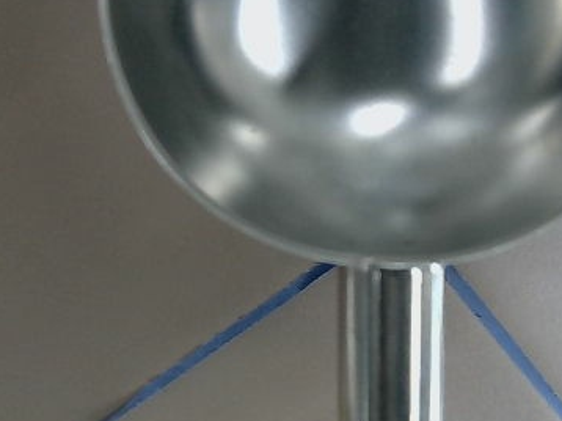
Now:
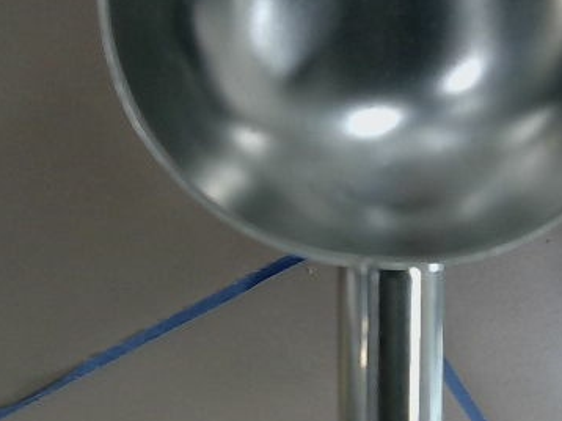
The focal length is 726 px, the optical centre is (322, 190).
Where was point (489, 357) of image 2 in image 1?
[546, 320]
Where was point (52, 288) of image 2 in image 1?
[104, 317]
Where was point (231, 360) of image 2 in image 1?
[291, 361]
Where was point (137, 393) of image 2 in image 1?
[200, 408]
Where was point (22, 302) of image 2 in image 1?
[75, 336]
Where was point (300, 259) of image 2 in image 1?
hidden
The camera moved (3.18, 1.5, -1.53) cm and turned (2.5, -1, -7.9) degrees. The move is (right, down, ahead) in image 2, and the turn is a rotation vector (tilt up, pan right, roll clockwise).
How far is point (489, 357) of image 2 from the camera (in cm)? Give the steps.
Same point in image 1: (546, 320)
Lens distortion: small
With the camera's turn undone = (546, 320) rotated by (-2.5, 1, 7.9) degrees = (540, 385)
Disparity in x = 540 − 489 = 51 px
Pixels from centre = 540 − 322 = 218 px
Depth = (focal length × move right − pixels from centre × move ahead) / disparity = (726 × 3.18 − 218 × (-1.53)) / 51 = (2308.68 − (-333.54)) / 51 = 2642.22 / 51 = 51.8 cm
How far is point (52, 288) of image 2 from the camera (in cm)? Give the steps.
Same point in image 1: (104, 317)
Lens distortion: small
With the camera's turn undone = (104, 317) rotated by (-2.5, 1, 7.9) degrees = (99, 319)
Disparity in x = 99 − 52 = 47 px
Pixels from centre = 99 − 322 = -223 px
Depth = (focal length × move right − pixels from centre × move ahead) / disparity = (726 × 3.18 − (-223) × (-1.53)) / 47 = (2308.68 − 341.19) / 47 = 1967.49 / 47 = 41.9 cm
